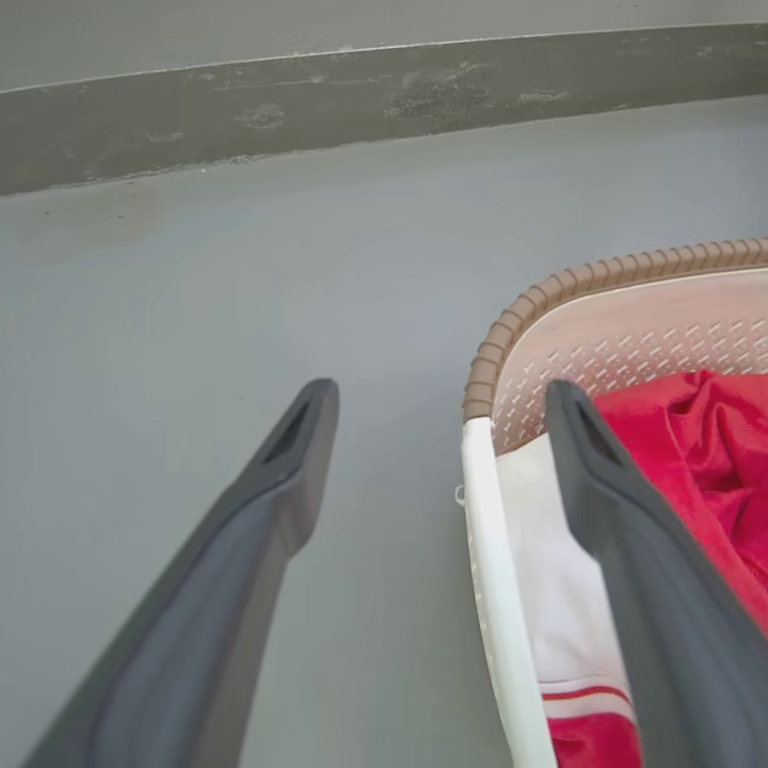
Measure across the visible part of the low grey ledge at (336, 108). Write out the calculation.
Actual size ≈ 6.7 cm
Edge pixels: (329, 53), (342, 144)
Size in pixels = √((342 − 329)² + (144 − 53)²) = 92 px
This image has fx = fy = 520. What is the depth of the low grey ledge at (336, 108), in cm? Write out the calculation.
Depth = focal length × actual size ÷ size in pixels = 520 × 6.7 ÷ 92 = 37.9 cm
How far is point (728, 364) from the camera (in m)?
0.268
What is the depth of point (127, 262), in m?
0.342
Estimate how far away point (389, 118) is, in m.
0.392
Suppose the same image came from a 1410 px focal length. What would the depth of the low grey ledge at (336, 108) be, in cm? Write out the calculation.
Depth = focal length × actual size ÷ size in pixels = 1410 × 6.7 ÷ 92 = 102.7 cm
